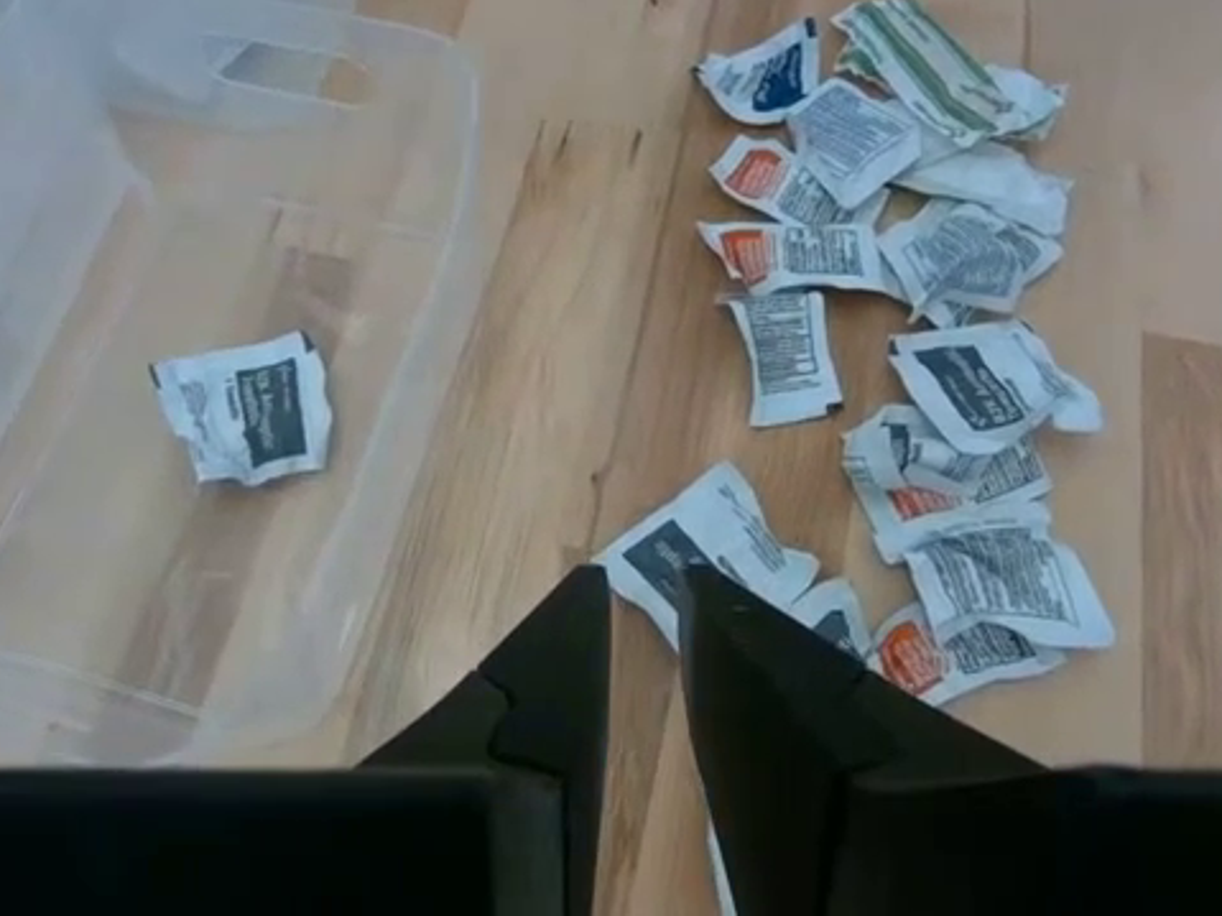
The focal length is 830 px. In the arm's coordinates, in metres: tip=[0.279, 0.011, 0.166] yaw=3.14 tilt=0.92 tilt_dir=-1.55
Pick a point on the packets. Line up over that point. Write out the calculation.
Packets: at (950, 404)
Where the gripper would land: (624, 806)
Error right in the picture ≈ 0.103 m
Error up in the picture ≈ 0.108 m
Picture right, in the arm's axes = (cos(yaw), sin(yaw)) = (cos(3.14), sin(3.14)) = (-1.000, 0.002)
Picture up, in the arm's axes = (-sin(yaw), cos(yaw)) = (-0.002, -1.000)
Move = error right * picture right + error up * picture up = 0.103 * (-1.000, 0.002) + 0.108 * (-0.002, -1.000) = (-0.103, -0.108) m
Target = tip + move = (0.279, 0.011) + (-0.103, -0.108) = (0.176, -0.097) m
Distance to move = sqrt((-0.103)^2 + (-0.108)^2) = 0.149 m
Lined up before moving (within 0.02 m)? 0.149 >= 0.02, so no
